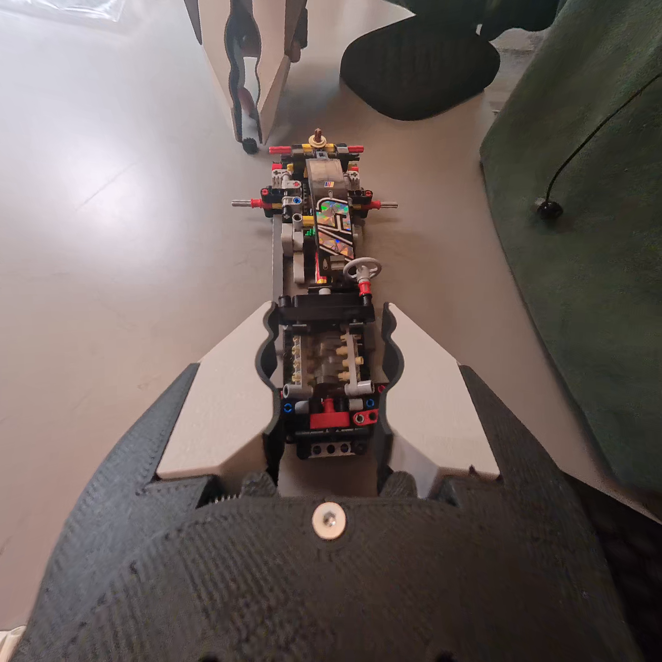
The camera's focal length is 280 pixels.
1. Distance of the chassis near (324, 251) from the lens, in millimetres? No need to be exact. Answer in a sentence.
I'd estimate 162 millimetres.
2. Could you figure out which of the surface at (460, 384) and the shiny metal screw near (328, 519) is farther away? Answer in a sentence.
The surface at (460, 384), it's more distant.
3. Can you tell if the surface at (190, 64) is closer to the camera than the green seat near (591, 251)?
no
